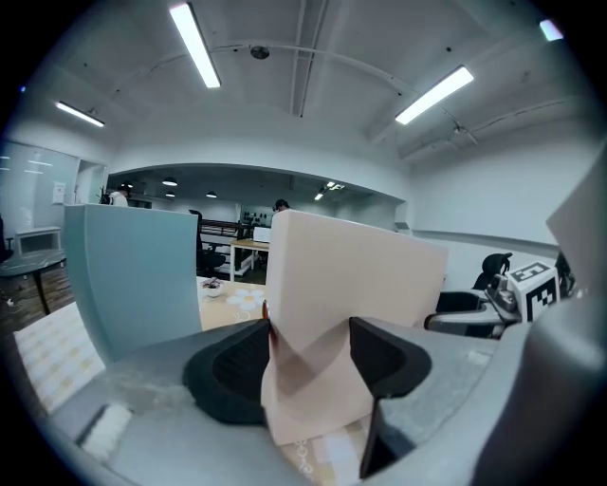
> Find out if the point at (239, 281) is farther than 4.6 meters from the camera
no
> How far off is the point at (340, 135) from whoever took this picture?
around 2.41 meters
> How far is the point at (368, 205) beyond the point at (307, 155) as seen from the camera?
around 2.23 meters
